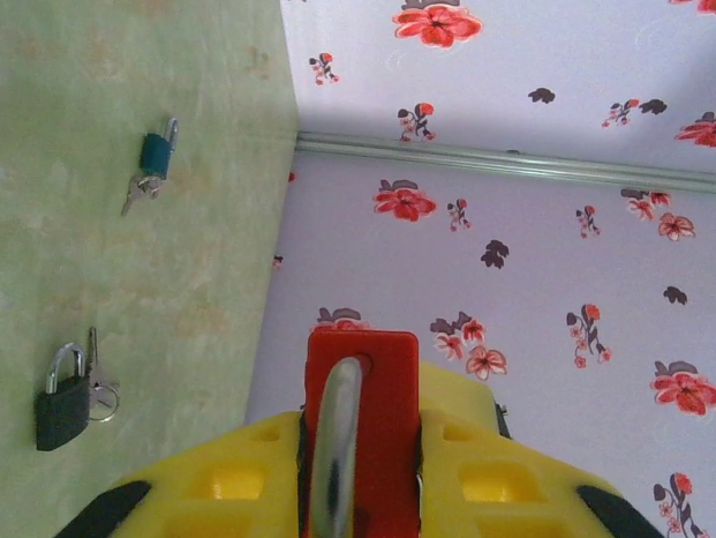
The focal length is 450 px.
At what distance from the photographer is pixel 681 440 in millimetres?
735

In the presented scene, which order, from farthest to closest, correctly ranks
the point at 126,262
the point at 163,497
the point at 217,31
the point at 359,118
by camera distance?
1. the point at 359,118
2. the point at 217,31
3. the point at 126,262
4. the point at 163,497

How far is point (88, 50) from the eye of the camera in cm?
23.2

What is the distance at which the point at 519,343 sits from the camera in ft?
2.556

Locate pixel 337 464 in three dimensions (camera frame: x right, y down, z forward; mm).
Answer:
(-3, 28, 64)

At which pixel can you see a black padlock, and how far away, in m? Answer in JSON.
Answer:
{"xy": [60, 409], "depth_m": 0.226}

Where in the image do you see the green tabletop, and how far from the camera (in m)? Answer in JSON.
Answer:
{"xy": [194, 291], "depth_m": 0.417}

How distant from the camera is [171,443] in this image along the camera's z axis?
1.313ft

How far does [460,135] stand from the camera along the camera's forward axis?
32.77 inches

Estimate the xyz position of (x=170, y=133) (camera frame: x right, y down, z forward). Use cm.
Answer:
(-13.9, -10.0, 33.1)

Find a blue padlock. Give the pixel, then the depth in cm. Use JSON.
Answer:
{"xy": [157, 150], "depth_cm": 30.0}

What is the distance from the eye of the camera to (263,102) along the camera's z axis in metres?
0.581

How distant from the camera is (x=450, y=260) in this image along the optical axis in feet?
2.699

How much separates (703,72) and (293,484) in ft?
2.721

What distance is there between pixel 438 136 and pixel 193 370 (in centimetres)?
61.6

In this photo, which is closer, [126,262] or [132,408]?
[126,262]

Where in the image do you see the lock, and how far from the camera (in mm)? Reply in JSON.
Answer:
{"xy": [384, 383], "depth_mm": 83}

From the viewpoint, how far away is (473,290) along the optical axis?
806mm

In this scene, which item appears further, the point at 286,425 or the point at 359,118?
the point at 359,118

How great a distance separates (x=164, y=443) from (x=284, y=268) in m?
0.452

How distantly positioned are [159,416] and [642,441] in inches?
29.20

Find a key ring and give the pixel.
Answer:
(100, 398)
